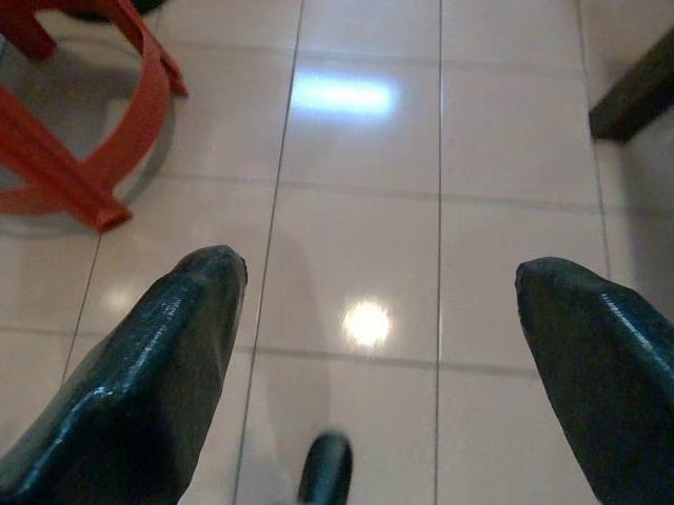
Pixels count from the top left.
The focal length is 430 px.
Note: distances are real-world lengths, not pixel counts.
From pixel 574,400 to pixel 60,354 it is 0.772 metres.
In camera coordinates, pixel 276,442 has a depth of 0.640 metres.
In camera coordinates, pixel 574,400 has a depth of 0.078 metres.
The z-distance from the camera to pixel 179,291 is 0.072 metres.
